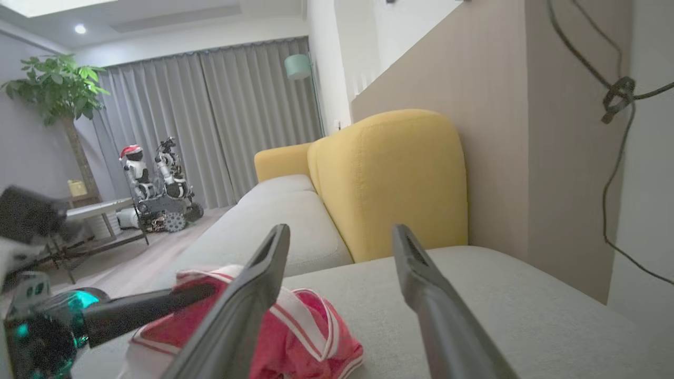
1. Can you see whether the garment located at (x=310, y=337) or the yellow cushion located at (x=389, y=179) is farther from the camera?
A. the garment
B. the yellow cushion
B
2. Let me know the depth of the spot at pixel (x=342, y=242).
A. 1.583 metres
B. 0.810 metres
B
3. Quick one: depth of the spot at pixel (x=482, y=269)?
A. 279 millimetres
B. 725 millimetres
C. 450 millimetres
C
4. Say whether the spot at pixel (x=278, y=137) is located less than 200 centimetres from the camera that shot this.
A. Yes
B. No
B
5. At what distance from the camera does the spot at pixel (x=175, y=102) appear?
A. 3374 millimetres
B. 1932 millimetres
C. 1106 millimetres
A
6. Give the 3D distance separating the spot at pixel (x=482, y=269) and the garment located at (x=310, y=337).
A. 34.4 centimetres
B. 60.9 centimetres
A
